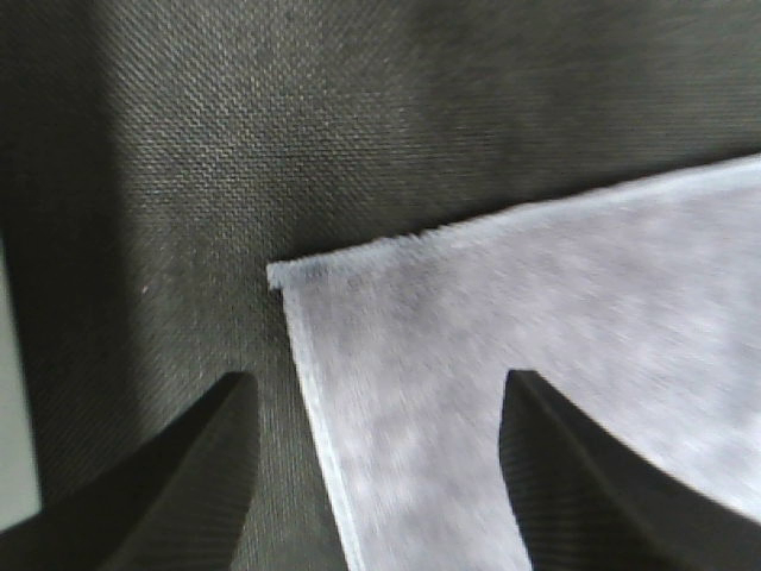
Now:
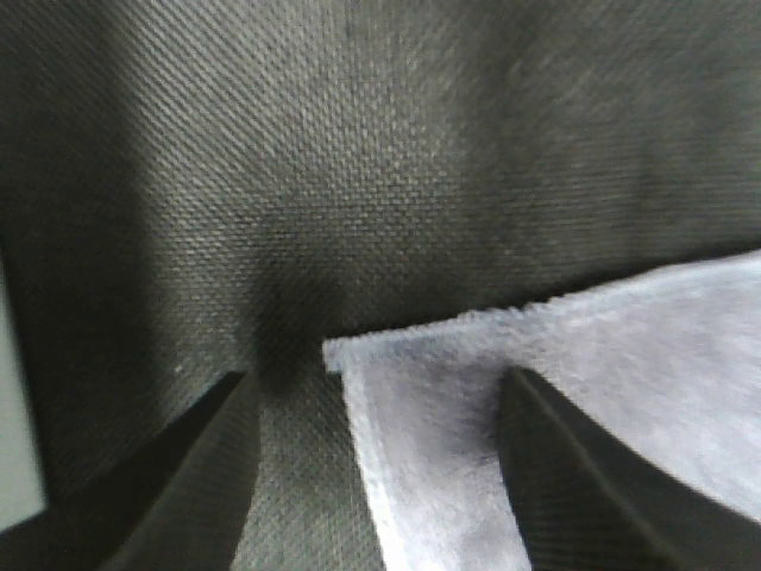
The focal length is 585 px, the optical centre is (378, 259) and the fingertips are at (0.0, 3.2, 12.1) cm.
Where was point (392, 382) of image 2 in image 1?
[321, 294]
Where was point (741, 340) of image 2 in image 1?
[574, 259]
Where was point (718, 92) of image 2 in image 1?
[562, 76]
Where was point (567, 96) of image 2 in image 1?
[453, 75]
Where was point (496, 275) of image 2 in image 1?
[401, 210]
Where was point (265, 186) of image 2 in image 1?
[220, 138]
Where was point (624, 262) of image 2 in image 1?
[494, 201]
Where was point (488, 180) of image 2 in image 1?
[396, 137]
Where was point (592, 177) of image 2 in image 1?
[472, 137]
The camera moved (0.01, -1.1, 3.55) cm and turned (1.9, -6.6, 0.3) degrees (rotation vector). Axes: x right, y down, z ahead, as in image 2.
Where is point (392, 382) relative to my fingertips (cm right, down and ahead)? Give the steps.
In image 1: (321, 294)
Lens distortion: small
Corrected for the turn = (321, 294) rotated by (-1.9, 6.6, -0.3) degrees = (389, 313)
Shift in y = 313 - 382 = -69 px
Pixels from centre = 313 - 259 = 54 px
Depth = (focal length * move down - pixels from centre * move ahead) / shift = (585 * (-1.1) - 54 * 3.55) / (-69) = (-643.5 - 191.7) / (-69) = -835.2 / (-69) = 12.1 cm
Right of the camera = (x - centre x) * depth / focal length = (392 - 378) * 12.1 / 585 = 0.3 cm
Down from the camera = (y - centre y) * depth / focal length = (382 - 259) * 12.1 / 585 = 2.5 cm
Offset = (right, down, depth) - fingertips = (0.3, 2.5, 12.1) - (0.0, 3.2, 12.1) = (0.3, -0.7, 0.0) cm
Would closing now pinch that exact spot? yes
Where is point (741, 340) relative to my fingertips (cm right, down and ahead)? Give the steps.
In image 1: (574, 259)
Lens distortion: small
Corrected for the turn = (574, 259) rotated by (-1.9, 6.6, -0.3) degrees = (653, 278)
Shift in x = 653 - 741 = -88 px
Pixels from centre = 653 - 378 = 275 px
Depth = (focal length * move right - pixels from centre * move ahead) / shift = (585 * 0.01 - 275 * 3.55) / (-88) = (5.85 - 976.25) / (-88) = -970.4 / (-88) = 11.0 cm
Right of the camera = (x - centre x) * depth / focal length = (741 - 378) * 11.0 / 585 = 6.8 cm
Down from the camera = (y - centre y) * depth / focal length = (340 - 259) * 11.0 / 585 = 1.5 cm
Offset = (right, down, depth) - fingertips = (6.8, 1.5, 11.0) - (0.0, 3.2, 12.1) = (6.8, -1.7, -1.1) cm
Would closing now pinch that exact spot? no
